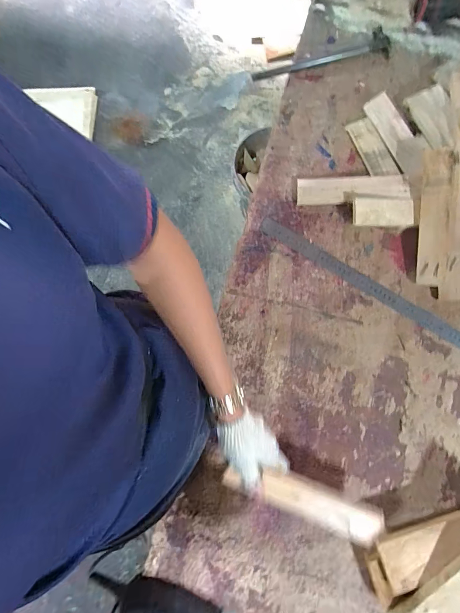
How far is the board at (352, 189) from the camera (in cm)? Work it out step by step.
Opposite edges: (296, 193), (409, 188)
Real size: about 21.7 cm
Size in pixels = sqrt((409 - 296)^2 + (193 - 188)^2) = 113 px
Focal length: about 340 px
Distance from the camera = focal length * real size / size in pixels = 340 * 21.7 / 113 = 65.3 cm
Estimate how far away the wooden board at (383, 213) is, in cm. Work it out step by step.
Opposite edges: (352, 212), (414, 214)
Real size: about 11.5 cm
Size in pixels = sqrt((414 - 352)^2 + (214 - 212)^2) = 62 px
Distance from the camera = focal length * real size / size in pixels = 340 * 11.5 / 62 = 63.1 cm
